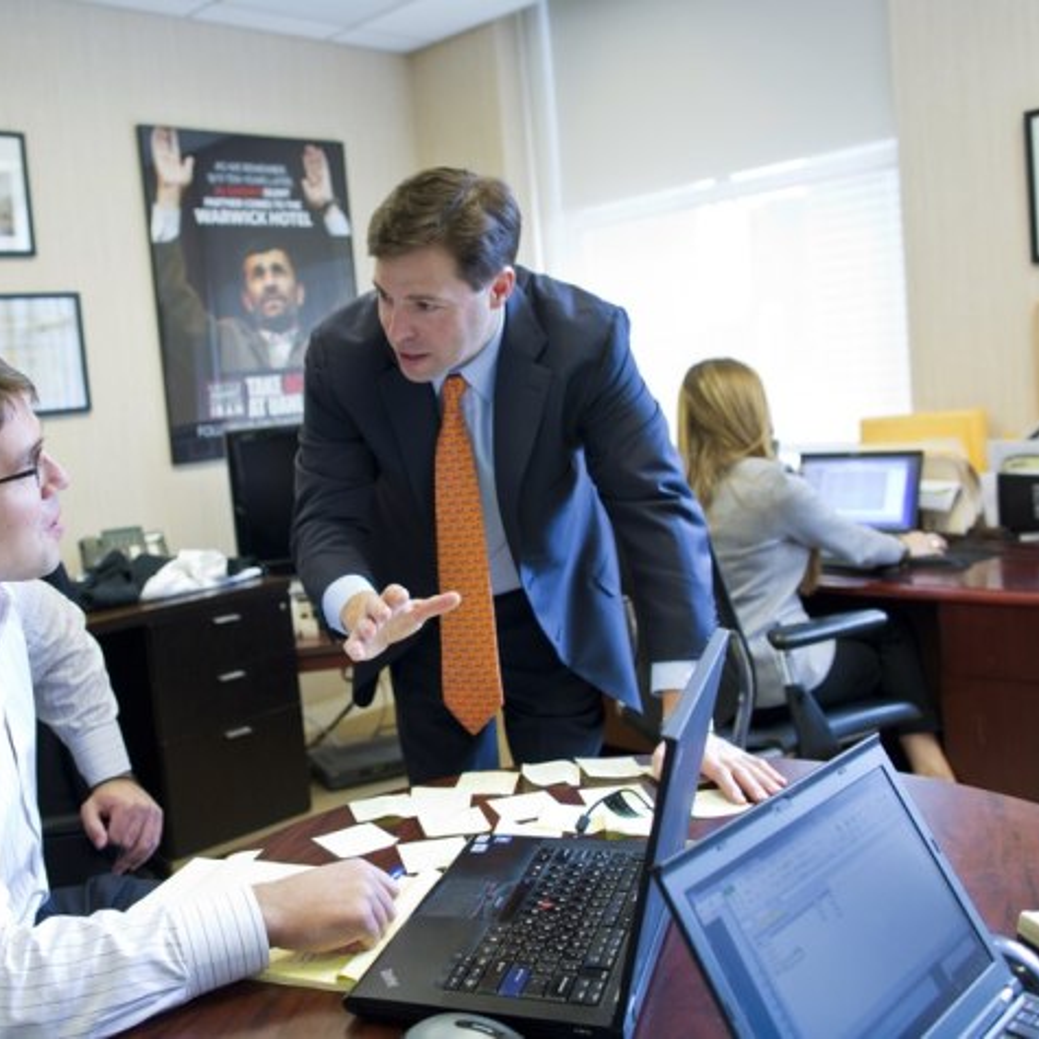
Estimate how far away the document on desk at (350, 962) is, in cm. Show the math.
Edges: (259, 979), (442, 874)
Physical size: about 19.6 cm
Size in the image = sqrt((442 - 259)^2 + (979 - 874)^2) = 211 px
Focal length: about 1140 px
Distance from the camera = focal length * physical size / size in the image = 1140 * 19.6 / 211 = 105.9 cm
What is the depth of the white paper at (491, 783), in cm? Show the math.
Edges: (456, 783), (518, 783)
Physical size: about 8.3 cm
Size in the image = 518 - 456 = 62 px
Distance from the camera = focal length * physical size / size in the image = 1140 * 8.3 / 62 = 152.6 cm
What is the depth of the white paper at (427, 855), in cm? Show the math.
Edges: (396, 850), (466, 841)
Physical size: about 8.0 cm
Size in the image = sqrt((466 - 396)^2 + (850 - 841)^2) = 71 px
Distance from the camera = focal length * physical size / size in the image = 1140 * 8.0 / 71 = 128.5 cm
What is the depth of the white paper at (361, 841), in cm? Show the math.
Edges: (314, 837), (397, 842)
Physical size: about 10.0 cm
Size in the image = sqrt((397 - 314)^2 + (842 - 837)^2) = 83 px
Distance from the camera = focal length * physical size / size in the image = 1140 * 10.0 / 83 = 137.3 cm
